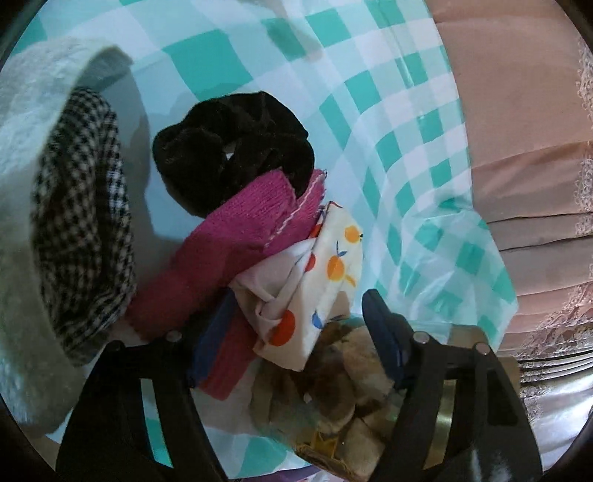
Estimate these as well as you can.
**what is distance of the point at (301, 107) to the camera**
185 mm

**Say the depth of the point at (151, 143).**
91 mm

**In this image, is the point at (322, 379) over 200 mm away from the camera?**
Nope

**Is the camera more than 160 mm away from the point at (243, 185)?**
Nope

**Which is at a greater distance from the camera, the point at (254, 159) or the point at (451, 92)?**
The point at (451, 92)

